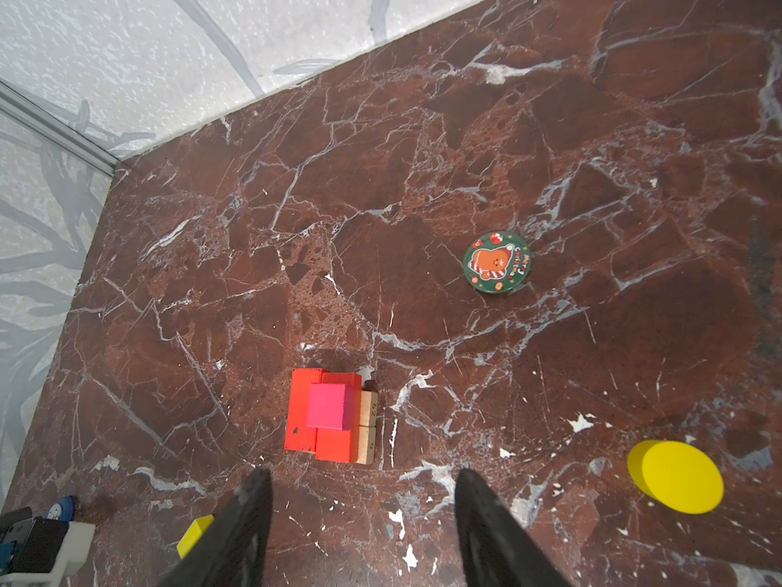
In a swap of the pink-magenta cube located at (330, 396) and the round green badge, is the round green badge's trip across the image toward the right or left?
left
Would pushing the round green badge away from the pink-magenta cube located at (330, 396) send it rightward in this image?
yes
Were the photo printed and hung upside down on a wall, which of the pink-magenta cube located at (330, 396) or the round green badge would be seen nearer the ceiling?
the pink-magenta cube
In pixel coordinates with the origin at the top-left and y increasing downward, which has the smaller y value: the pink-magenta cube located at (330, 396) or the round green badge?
the round green badge
